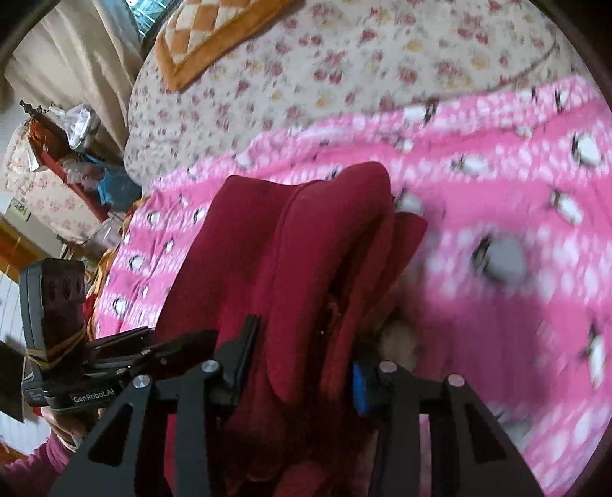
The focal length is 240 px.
Can you see whether point (x=147, y=187) or point (x=455, y=190) is farther from the camera? Return JSON.
Answer:
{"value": "point (x=147, y=187)"}
camera to point (x=93, y=259) distance pls
[inches] Return JSON.
Answer:
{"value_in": 45.6}
Which one is closer up, point (x=181, y=412) or point (x=185, y=105)? Return JSON.
Answer:
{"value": "point (x=181, y=412)"}
Distance of point (x=464, y=266) from camera < 10 in? Return JSON.
Answer:
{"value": true}
Please report the distance between the lens and point (x=156, y=302). [inches] Return JSON.
Answer:
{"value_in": 15.6}
Roughly how far is point (x=147, y=187) from point (x=455, y=190) in the actual scene? [inches] Return JSON.
Answer:
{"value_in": 38.4}
What distance is there between point (x=185, y=105) and point (x=464, y=266)? [inches] Return JSON.
Answer:
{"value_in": 25.2}
